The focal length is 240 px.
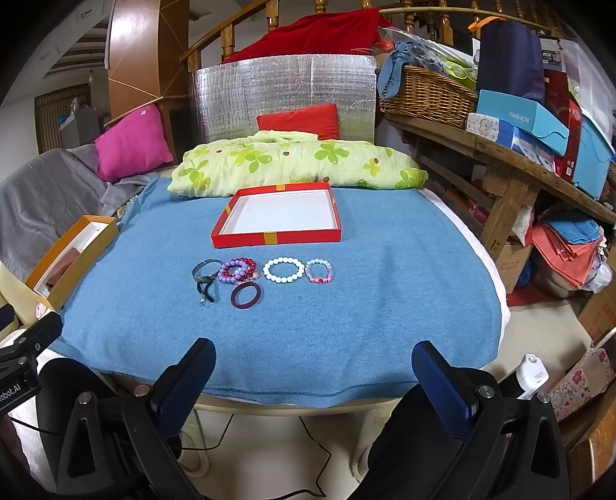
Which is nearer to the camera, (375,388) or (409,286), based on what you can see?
(375,388)

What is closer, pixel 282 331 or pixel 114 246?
pixel 282 331

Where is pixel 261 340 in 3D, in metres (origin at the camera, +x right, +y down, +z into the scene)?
(-0.073, 0.100, 0.327)

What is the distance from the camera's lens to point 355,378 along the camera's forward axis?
0.327m

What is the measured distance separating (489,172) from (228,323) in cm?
73.5

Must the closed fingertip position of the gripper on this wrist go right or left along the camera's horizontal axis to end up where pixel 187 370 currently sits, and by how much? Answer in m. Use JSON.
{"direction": "left", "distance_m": 0.051}

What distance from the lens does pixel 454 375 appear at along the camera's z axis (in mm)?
74

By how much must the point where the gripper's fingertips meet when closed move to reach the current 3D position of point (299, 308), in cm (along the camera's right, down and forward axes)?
(-2.0, 2.0, 22.6)

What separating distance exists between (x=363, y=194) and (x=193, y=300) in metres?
0.535

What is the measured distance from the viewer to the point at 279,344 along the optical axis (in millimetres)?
326

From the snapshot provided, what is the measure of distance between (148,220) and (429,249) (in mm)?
806

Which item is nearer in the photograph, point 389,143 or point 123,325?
point 123,325

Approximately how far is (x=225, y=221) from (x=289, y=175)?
0.803 feet

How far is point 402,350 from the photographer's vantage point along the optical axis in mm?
328

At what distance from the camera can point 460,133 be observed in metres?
0.452

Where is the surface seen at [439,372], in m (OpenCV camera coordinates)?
(0.052, 0.041, 0.080)

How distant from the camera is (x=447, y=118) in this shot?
643mm

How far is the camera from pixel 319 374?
31.8cm

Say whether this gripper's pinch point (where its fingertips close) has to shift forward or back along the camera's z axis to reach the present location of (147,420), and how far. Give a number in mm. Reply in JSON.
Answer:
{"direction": "back", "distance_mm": 81}

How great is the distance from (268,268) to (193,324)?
0.532 ft

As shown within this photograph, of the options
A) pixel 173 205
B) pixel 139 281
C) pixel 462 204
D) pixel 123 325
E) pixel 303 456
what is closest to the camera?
pixel 123 325

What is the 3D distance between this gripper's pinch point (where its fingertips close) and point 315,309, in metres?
0.226

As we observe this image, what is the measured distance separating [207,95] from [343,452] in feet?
5.434

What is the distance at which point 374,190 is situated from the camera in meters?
0.693

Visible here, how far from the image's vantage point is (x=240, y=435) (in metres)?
0.534

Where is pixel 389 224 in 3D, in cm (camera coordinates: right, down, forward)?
(18.2, -11.0, 52.8)

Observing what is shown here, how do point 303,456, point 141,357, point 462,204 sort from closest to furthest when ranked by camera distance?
1. point 141,357
2. point 303,456
3. point 462,204
